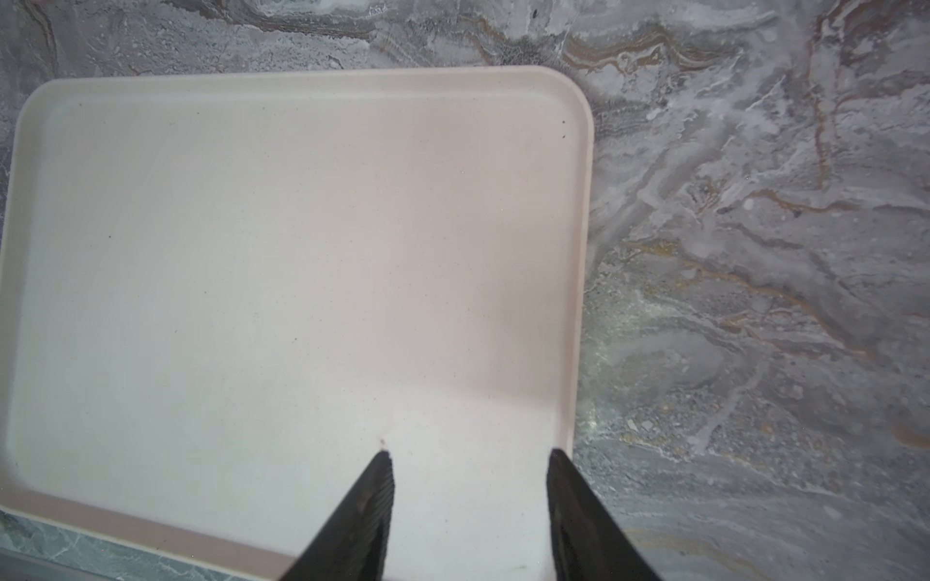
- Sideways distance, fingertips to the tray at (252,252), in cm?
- Left 13.2 cm
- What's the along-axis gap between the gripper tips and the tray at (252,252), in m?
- 0.129 m
